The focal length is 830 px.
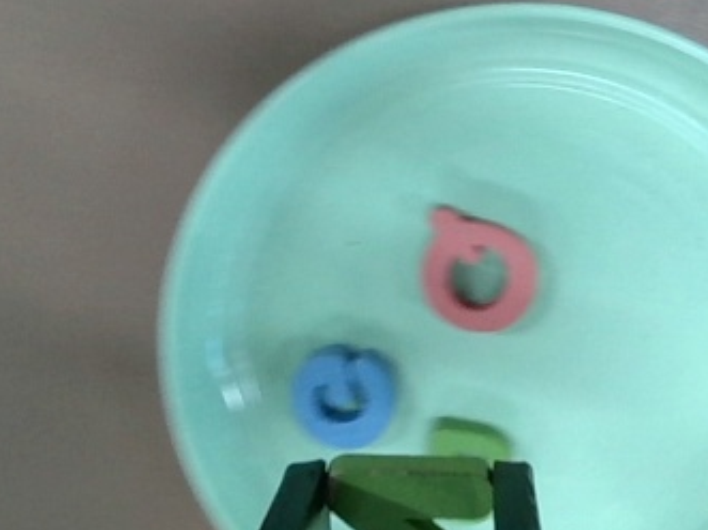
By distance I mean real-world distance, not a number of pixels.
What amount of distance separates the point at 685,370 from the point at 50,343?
196mm

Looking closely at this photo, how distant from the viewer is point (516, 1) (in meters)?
0.217

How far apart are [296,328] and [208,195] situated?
0.051 metres

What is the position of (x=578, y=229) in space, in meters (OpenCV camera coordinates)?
(0.063, -0.010, 0.226)

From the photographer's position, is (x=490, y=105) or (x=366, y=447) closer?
(x=490, y=105)

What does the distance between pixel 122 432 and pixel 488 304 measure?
128 mm

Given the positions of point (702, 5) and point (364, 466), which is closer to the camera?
point (364, 466)

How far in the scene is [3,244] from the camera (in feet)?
0.895

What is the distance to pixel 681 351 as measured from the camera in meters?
0.227

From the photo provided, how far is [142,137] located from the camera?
0.829 feet

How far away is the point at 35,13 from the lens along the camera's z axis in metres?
0.249

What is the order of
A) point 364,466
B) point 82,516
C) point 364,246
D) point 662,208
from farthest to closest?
point 82,516 > point 364,246 > point 662,208 > point 364,466

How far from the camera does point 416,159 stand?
231 mm

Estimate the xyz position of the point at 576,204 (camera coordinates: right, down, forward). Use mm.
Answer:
(62, -17, 224)

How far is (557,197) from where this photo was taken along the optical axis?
8.86 inches

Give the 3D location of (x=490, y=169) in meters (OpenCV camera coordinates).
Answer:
(0.038, -0.027, 0.227)

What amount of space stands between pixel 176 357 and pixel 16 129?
0.283 feet

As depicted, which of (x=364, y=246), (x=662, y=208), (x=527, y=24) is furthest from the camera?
(x=364, y=246)

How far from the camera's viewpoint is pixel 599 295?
0.229 m

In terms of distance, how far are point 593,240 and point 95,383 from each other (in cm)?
16.3

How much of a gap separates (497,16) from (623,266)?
0.260ft

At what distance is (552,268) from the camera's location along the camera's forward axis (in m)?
0.230

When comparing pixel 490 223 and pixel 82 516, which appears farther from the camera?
pixel 82 516
